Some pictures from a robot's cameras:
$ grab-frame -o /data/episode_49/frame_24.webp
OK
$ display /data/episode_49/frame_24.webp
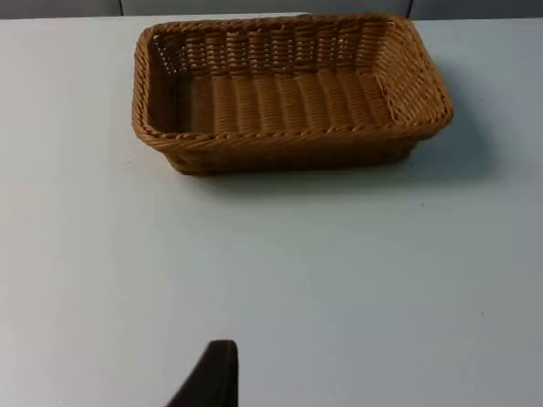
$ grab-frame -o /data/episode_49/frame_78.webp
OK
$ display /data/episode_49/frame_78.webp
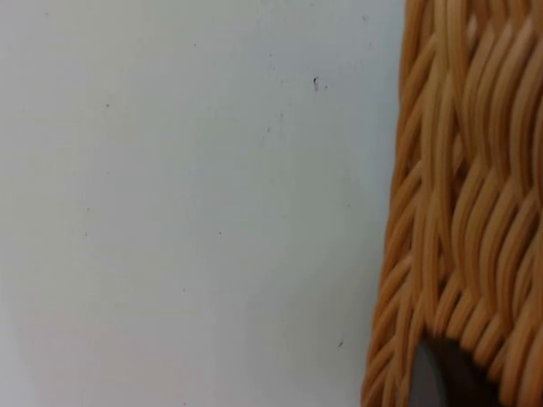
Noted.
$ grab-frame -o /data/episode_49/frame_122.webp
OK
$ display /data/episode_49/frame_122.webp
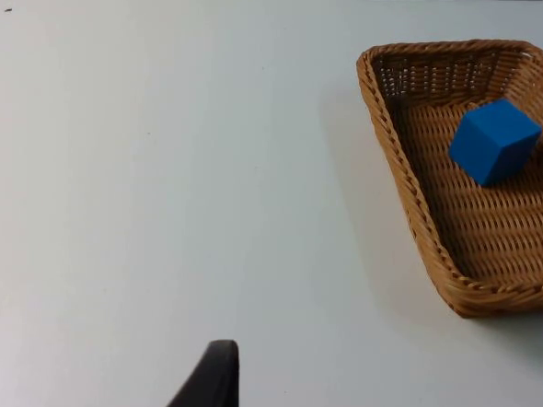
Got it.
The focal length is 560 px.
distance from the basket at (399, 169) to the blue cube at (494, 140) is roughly 93 mm
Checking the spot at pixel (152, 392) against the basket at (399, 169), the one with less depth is the spot at pixel (152, 392).
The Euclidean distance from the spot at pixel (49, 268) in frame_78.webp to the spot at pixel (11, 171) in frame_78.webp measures 35 mm.
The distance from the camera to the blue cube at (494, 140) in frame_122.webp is 491 mm.
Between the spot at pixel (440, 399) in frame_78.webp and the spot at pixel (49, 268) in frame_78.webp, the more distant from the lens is the spot at pixel (49, 268) in frame_78.webp.
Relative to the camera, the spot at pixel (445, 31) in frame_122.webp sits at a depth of 712 mm.
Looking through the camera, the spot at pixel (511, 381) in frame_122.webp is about 416 mm away.
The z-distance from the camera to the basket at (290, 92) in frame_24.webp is 639 mm.
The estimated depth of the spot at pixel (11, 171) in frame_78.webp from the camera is 184 mm.
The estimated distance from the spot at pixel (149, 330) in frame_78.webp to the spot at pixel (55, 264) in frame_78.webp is 45 mm.
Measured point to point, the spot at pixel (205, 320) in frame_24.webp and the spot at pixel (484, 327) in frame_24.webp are 221 mm apart.
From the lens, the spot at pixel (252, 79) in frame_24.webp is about 653 mm away.
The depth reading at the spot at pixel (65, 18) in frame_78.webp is 184 mm.
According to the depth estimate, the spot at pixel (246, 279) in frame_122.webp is 462 mm from the camera.
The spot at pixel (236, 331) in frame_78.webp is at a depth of 238 mm.
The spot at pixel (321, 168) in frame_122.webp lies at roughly 548 mm from the camera.
